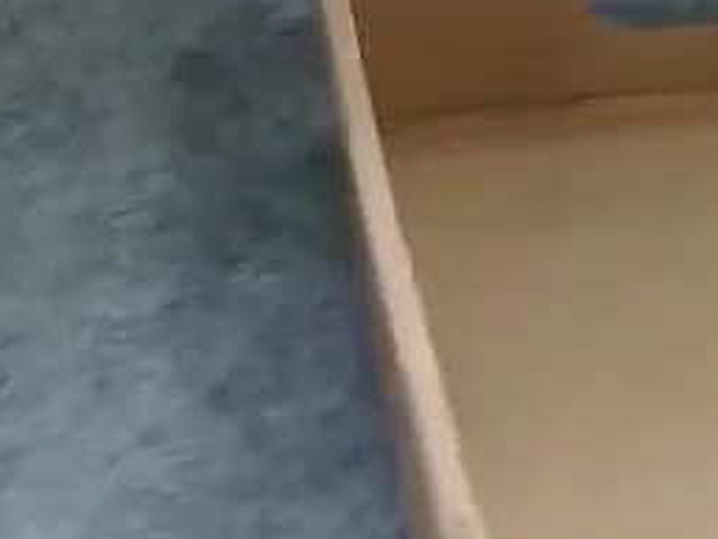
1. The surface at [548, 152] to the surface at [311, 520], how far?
I'd say 5.2 in.
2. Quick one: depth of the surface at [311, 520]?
Maybe 10.2 in.
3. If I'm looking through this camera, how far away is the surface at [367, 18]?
12.9 in from the camera.
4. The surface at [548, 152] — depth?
The surface at [548, 152] sits about 13.4 in away.
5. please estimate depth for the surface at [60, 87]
14.8 in or so.
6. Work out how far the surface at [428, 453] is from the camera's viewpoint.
Maybe 7.4 in.
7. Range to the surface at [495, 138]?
13.6 in from the camera.
